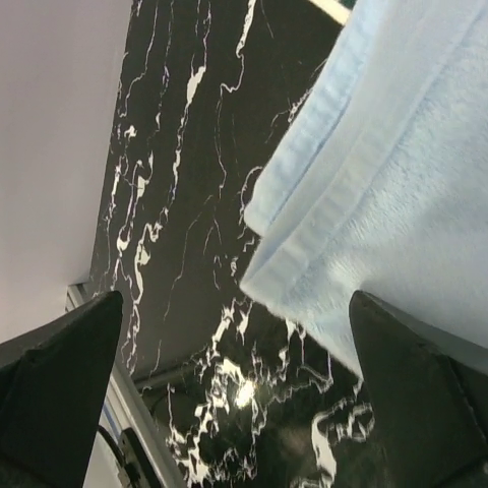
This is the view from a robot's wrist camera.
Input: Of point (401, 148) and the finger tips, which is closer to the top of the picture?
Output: point (401, 148)
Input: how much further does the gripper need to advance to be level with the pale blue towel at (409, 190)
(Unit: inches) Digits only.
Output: 1.1
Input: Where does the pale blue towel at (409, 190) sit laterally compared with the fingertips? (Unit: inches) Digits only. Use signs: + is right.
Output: +2.5
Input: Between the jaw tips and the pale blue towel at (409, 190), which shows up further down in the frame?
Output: the jaw tips
